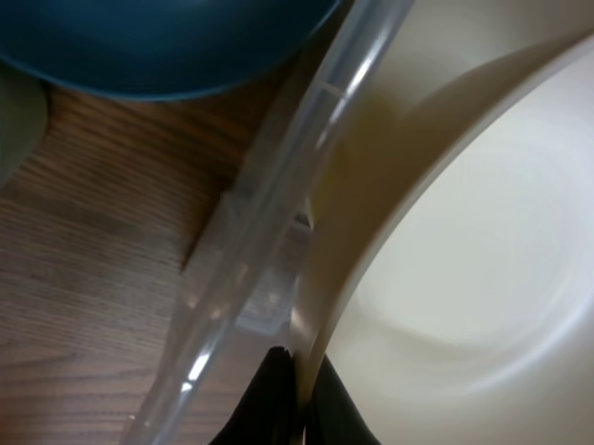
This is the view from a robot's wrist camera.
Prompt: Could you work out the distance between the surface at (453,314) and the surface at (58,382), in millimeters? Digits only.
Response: 235

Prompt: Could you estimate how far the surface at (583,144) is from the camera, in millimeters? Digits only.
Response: 149

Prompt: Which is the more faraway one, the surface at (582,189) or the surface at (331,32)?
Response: surface at (331,32)

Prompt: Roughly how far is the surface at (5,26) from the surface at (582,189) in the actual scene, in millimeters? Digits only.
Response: 226

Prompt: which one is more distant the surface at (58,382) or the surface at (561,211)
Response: surface at (58,382)

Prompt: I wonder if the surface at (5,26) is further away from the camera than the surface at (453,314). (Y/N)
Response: N

